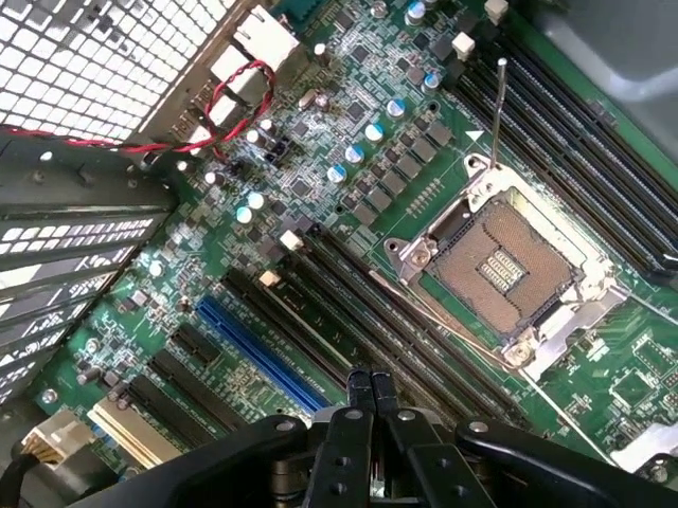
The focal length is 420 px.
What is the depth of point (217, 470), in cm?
8.3
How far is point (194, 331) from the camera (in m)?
0.22
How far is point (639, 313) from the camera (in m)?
0.20
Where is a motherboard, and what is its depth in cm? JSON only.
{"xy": [350, 158], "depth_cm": 19.7}
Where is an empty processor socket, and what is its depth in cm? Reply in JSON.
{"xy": [507, 260], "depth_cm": 20.5}
